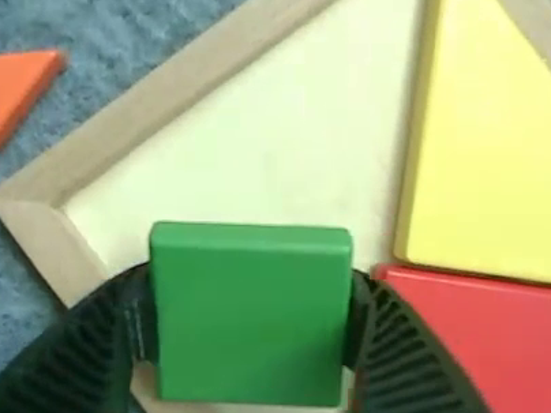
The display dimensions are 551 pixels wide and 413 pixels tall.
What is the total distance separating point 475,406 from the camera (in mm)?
89

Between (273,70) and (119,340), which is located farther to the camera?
(273,70)

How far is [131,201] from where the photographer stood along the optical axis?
13.4cm

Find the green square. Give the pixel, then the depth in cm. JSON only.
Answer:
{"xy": [251, 314], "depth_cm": 11.4}

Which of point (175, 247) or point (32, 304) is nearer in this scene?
point (175, 247)

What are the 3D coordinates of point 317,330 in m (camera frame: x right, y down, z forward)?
(0.008, 0.023, 0.115)

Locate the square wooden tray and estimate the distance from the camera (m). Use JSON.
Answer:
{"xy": [232, 34], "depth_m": 0.129}

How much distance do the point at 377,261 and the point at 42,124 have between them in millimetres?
81

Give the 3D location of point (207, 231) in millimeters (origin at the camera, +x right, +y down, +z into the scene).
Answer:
(-12, 4, 111)

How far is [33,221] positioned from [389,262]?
0.077 meters

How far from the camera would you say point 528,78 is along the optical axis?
0.134m

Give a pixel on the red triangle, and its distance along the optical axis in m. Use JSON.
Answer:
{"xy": [516, 341], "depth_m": 0.135}

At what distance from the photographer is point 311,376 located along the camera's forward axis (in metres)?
0.119

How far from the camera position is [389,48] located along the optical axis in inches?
5.40

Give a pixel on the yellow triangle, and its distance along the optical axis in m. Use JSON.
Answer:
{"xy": [516, 156], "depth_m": 0.134}

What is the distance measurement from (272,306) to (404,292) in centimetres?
3.4

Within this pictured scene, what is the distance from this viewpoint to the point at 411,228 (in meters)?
0.132

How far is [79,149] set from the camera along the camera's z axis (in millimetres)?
127

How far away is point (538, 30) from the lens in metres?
0.134
